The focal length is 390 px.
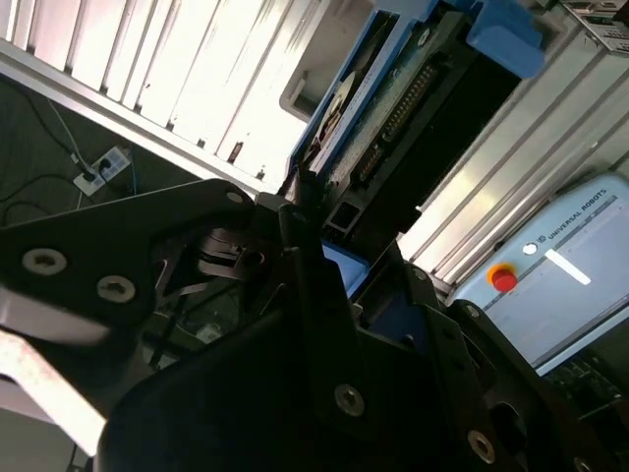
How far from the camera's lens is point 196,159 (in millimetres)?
480

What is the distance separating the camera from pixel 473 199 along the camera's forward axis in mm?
497

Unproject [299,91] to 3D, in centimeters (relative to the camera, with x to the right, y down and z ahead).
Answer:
(-1.4, -14.4, 39.4)

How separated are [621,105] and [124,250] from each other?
0.543 metres

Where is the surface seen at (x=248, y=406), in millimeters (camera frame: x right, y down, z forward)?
(-11, 28, 63)

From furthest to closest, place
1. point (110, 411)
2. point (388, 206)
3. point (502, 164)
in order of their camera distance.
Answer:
point (502, 164), point (388, 206), point (110, 411)

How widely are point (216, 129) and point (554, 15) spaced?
361 millimetres

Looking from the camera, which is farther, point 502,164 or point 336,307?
point 502,164

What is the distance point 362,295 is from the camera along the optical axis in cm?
13.4

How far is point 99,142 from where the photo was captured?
1327mm

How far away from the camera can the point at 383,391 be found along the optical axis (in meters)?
0.077

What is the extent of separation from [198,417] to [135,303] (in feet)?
0.073

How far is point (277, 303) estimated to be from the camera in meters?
0.092

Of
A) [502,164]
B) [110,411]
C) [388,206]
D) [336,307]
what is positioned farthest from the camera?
[502,164]

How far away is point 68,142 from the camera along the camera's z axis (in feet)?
4.369

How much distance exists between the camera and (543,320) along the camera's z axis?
1.827 ft

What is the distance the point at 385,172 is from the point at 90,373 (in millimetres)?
87

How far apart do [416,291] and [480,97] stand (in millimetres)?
56

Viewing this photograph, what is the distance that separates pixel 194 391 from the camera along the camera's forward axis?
62 millimetres

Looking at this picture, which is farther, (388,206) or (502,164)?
(502,164)

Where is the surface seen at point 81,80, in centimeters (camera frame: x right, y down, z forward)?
(-26.0, -17.3, 43.4)

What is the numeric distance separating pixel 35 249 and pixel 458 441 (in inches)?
3.20

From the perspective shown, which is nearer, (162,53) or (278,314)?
(278,314)
